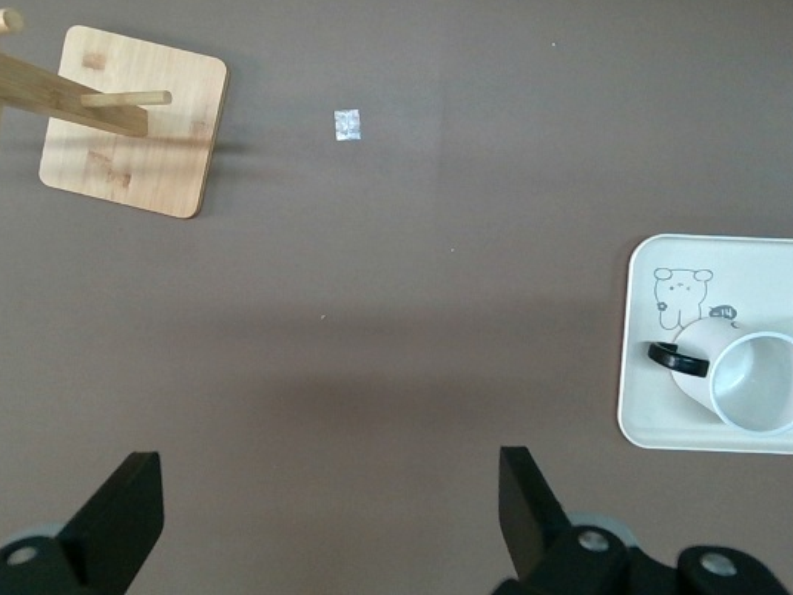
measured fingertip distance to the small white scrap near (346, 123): 44.4 cm.
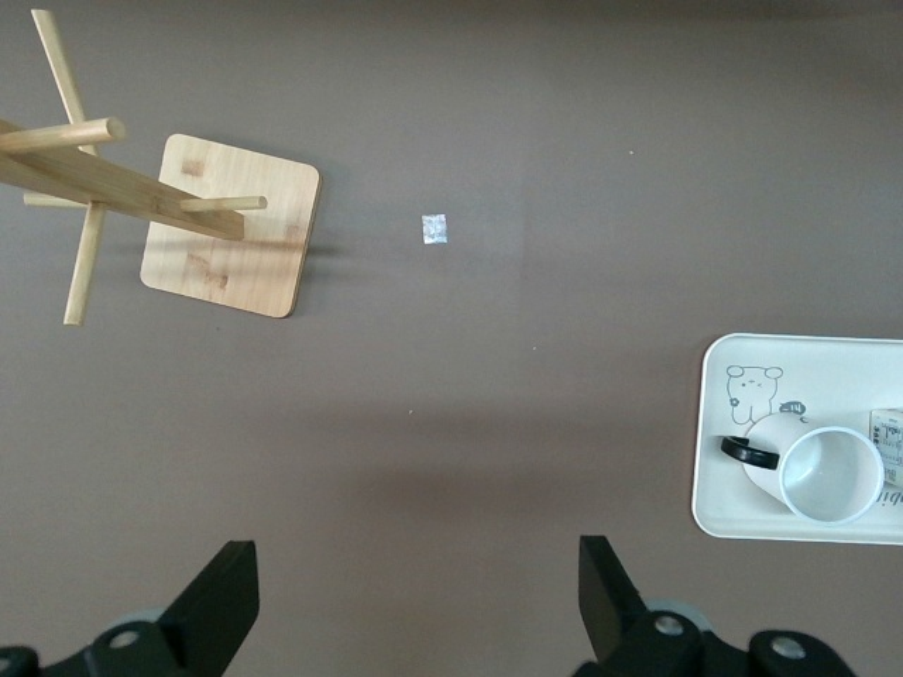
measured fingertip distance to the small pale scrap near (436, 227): 44.4 cm.
